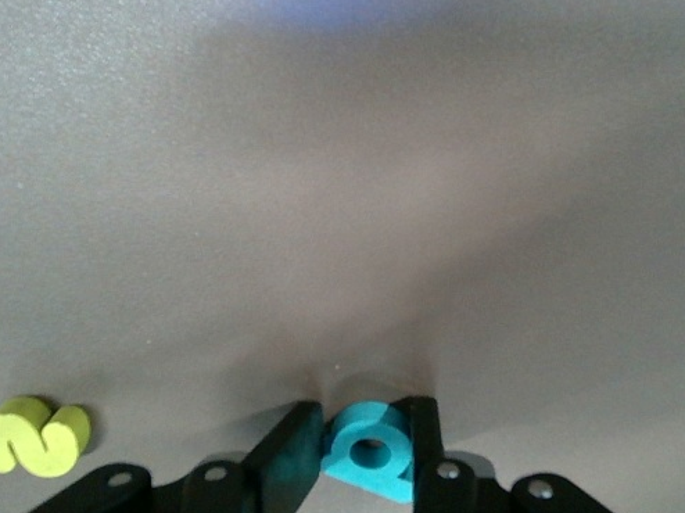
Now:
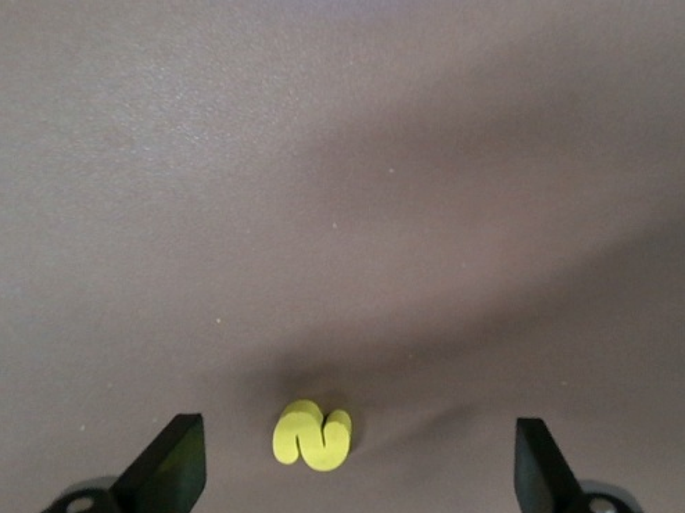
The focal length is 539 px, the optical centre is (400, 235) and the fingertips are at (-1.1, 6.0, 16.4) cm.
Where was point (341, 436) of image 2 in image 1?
[66, 438]
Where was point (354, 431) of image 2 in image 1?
[93, 428]
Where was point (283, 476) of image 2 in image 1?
[0, 485]
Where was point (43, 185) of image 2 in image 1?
out of view
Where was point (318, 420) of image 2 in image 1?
[35, 422]
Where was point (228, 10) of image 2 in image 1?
out of view
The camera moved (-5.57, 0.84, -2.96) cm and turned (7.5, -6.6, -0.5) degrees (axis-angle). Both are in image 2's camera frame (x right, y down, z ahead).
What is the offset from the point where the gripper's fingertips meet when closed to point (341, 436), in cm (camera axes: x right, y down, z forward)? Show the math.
Same point in image 1: (66, 438)
Lens distortion: small
Without the rotation = (66, 438) rotated by (-7.5, 6.6, 0.5) degrees = (128, 504)
Shift in x = 128 − 341 = -213 px
Pixels from centre = 128 − 400 = -272 px
Depth = (focal length × move right − pixels from centre × move ahead) ÷ shift = (539 × (-5.57) − (-272) × (-2.96)) ÷ (-213) = (-3002.23 − 805.12) ÷ (-213) = -3807.35 ÷ (-213) = 17.9 cm
Right of the camera = (x − centre x) × depth ÷ focal length = (341 − 400) × 17.9 ÷ 539 = -2.0 cm
Down from the camera = (y − centre y) × depth ÷ focal length = (436 − 235) × 17.9 ÷ 539 = 6.7 cm
Offset = (right, down, depth) − fingertips = (-2.0, 6.7, 17.9) − (-1.1, 6.0, 16.4) = (-0.9, 0.7, 1.5) cm
Between the fingers? maybe
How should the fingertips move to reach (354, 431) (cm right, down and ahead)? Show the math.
Same point in image 1: (93, 428)
Lens distortion: small
Without the rotation = (93, 428) rotated by (-7.5, 6.6, 0.5) degrees = (154, 495)
Shift in x = 154 − 354 = -200 px
Pixels from centre = 154 − 400 = -246 px
Depth = (focal length × move right − pixels from centre × move ahead) ÷ shift = (539 × (-5.57) − (-246) × (-2.96)) ÷ (-200) = (-3002.23 − 728.16) ÷ (-200) = -3730.39 ÷ (-200) = 18.7 cm
Right of the camera = (x − centre x) × depth ÷ focal length = (354 − 400) × 18.7 ÷ 539 = -1.6 cm
Down from the camera = (y − centre y) × depth ÷ focal length = (431 − 235) × 18.7 ÷ 539 = 6.8 cm
Offset = (right, down, depth) − fingertips = (-1.6, 6.8, 18.7) − (-1.1, 6.0, 16.4) = (-0.5, 0.8, 2.3) cm
Between the fingers? no
